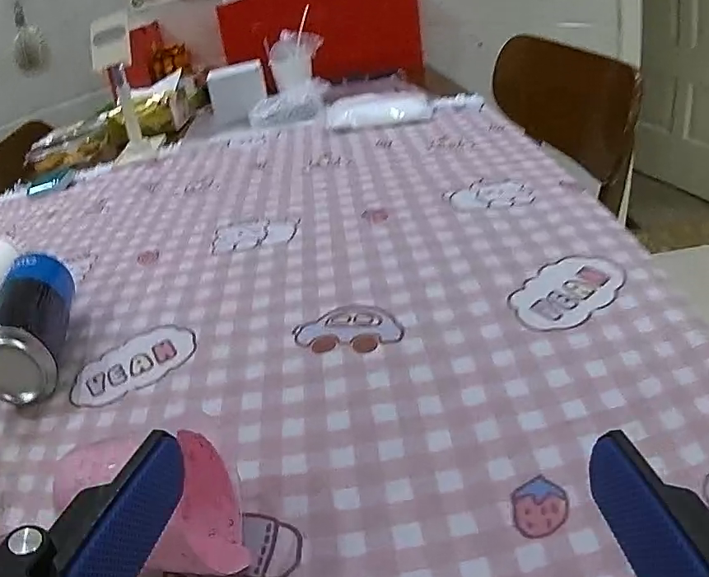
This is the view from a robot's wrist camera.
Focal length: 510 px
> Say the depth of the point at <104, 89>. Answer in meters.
1.135 m.
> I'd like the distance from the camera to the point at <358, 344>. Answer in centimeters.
30.9 cm.
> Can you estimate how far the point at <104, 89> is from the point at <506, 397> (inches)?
50.3 in.
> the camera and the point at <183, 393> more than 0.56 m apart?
No.
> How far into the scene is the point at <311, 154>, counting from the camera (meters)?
0.608 m.
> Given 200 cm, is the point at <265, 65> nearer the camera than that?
Yes.
